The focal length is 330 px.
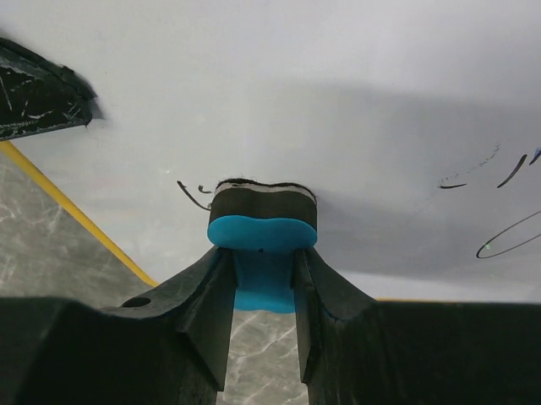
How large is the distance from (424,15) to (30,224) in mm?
381

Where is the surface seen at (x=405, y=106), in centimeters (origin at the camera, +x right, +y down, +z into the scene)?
(3.5, -2.6, 8.9)

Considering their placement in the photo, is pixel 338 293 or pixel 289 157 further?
pixel 289 157

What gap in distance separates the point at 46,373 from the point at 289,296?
0.114 metres

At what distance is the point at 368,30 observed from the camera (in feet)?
0.242

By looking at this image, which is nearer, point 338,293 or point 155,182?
point 338,293

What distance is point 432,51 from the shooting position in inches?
3.04

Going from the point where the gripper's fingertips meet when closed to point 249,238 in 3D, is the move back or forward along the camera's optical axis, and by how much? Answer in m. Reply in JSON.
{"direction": "back", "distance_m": 0.033}

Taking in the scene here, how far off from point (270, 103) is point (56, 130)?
0.212 ft

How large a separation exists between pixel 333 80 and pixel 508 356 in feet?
0.232

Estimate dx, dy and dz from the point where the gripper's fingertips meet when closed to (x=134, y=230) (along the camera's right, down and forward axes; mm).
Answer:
(-61, -4, 5)

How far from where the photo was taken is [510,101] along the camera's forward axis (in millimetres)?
85

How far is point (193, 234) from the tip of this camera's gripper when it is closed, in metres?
0.034

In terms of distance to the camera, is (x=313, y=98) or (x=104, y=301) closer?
(x=313, y=98)

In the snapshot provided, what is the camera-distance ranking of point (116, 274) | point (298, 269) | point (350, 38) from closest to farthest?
point (350, 38), point (298, 269), point (116, 274)

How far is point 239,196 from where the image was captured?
0.374 ft

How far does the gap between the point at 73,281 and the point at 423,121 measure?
0.362 metres

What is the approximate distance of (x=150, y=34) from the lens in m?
0.080

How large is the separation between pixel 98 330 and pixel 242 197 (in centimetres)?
7.6

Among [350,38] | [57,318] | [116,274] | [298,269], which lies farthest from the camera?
[116,274]

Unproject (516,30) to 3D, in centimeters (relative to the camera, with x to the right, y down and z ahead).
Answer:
(5.2, -3.7, 7.2)

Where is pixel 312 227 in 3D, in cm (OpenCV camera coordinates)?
(1.2, 0.9, 11.3)

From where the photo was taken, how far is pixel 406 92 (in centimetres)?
8.6

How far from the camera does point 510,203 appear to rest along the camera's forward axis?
116 millimetres

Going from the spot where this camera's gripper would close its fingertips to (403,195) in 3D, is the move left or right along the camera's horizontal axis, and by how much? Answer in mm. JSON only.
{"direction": "right", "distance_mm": 50}

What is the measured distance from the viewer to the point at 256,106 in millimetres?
93

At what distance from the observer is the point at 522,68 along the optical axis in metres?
0.078
